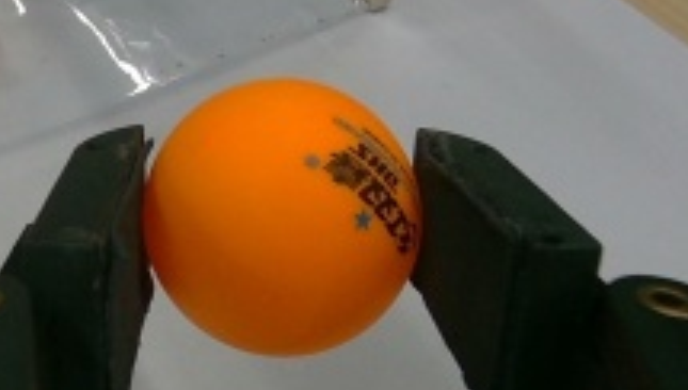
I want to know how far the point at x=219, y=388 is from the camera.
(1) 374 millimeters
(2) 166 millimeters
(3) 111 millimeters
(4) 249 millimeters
2
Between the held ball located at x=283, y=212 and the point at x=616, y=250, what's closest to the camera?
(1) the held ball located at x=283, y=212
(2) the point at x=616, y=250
1
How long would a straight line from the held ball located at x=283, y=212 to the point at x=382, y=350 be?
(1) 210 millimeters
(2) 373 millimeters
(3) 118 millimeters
3
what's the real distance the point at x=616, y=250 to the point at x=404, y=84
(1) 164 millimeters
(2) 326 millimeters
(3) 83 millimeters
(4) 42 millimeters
3
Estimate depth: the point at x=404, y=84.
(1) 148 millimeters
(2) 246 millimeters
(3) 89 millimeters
2
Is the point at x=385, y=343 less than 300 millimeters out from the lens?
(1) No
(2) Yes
2
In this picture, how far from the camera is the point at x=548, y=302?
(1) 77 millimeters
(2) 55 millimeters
1
